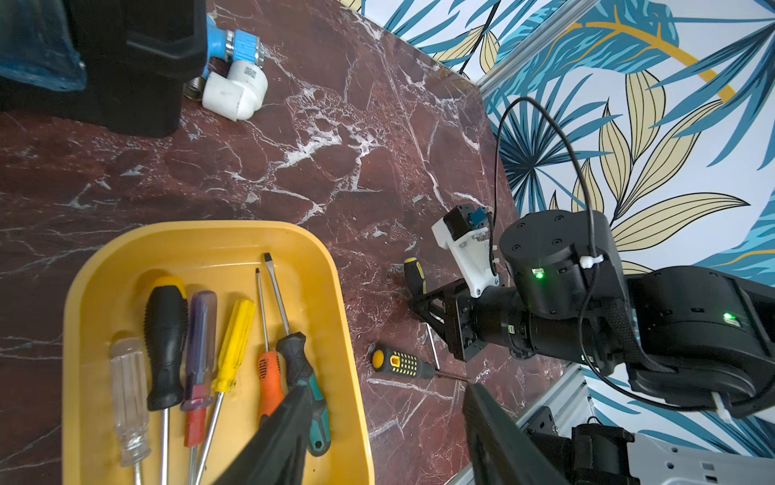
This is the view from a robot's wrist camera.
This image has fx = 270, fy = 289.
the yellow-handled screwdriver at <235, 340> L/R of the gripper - left
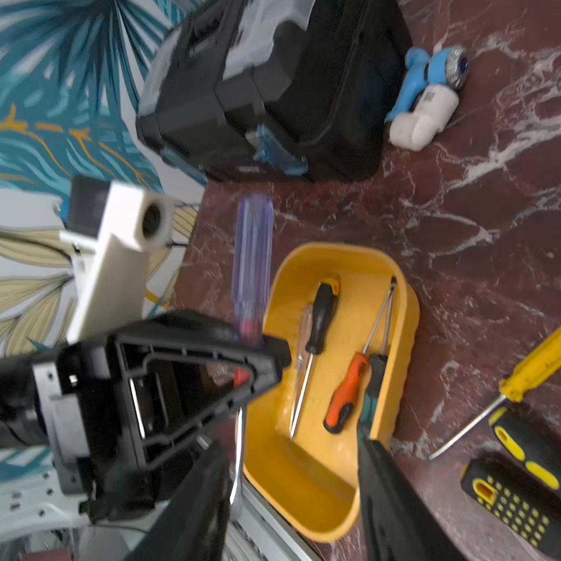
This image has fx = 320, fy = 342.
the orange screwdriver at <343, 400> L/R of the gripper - right
